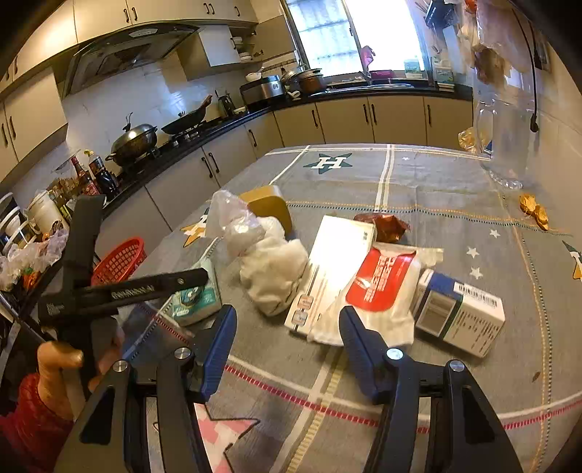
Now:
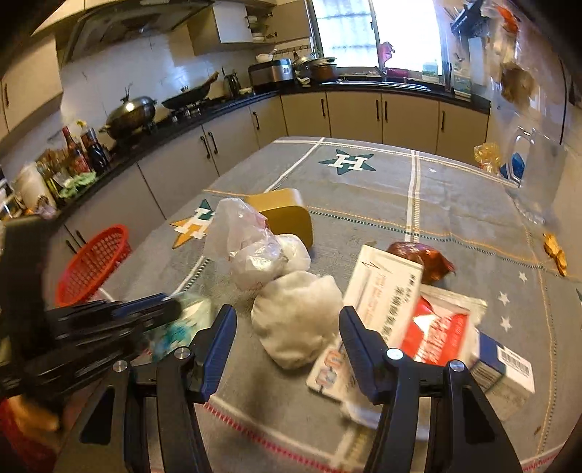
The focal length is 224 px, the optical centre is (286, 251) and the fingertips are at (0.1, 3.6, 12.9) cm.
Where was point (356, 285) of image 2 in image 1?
[319, 245]
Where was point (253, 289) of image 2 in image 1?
[241, 254]
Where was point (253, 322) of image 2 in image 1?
[241, 277]
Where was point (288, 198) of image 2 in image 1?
[269, 191]
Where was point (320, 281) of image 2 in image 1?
[289, 243]
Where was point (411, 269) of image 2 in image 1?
[365, 228]
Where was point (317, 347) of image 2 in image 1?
[289, 292]
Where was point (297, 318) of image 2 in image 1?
[270, 267]
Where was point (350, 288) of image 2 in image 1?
[314, 247]
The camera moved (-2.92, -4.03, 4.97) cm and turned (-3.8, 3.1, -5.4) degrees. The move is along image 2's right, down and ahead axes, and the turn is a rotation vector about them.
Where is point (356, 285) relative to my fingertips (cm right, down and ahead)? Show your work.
Match in image 1: (319, 245)
Lens distortion: small
With the camera's turn undone = (319, 245) rotated by (3.8, -3.1, 5.4) degrees = (308, 233)
Shift in y = 233 - 285 = -52 px
Pixels from centre = 233 - 251 = -18 px
Depth = (focal length · move down - pixels from centre · move ahead) / shift = (224 · (-4.03) - (-18) · 4.97) / (-52) = (-902.72 - (-89.46)) / (-52) = -813.26 / (-52) = 15.6 cm
Right of the camera ≈ 5.1 cm
Down from the camera ≈ 2.5 cm
Offset = (right, down, depth) - fingertips = (5.1, 2.5, 15.6) - (0.1, 3.6, 12.9) = (5.0, -1.1, 2.7) cm
Would closing now pinch that exact spot? no
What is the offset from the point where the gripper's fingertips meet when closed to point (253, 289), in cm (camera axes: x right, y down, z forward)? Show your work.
Match in image 1: (241, 254)
Lens distortion: small
With the camera's turn undone = (241, 254) rotated by (3.8, -3.1, 5.4) degrees = (229, 234)
Shift in y = 234 - 289 = -55 px
Pixels from centre = 234 - 251 = -17 px
Depth = (focal length · move down - pixels from centre · move ahead) / shift = (224 · (-4.03) - (-17) · 4.97) / (-55) = (-902.72 - (-84.49)) / (-55) = -818.23 / (-55) = 14.9 cm
Right of the camera = (x - centre x) · depth / focal length = (253 - 286) · 14.9 / 224 = -2.2 cm
Down from the camera = (y - centre y) · depth / focal length = (289 - 251) · 14.9 / 224 = 2.5 cm
Offset = (right, down, depth) - fingertips = (-2.2, 2.5, 14.9) - (0.1, 3.6, 12.9) = (-2.3, -1.1, 2.0) cm
Would closing now pinch that exact spot? no
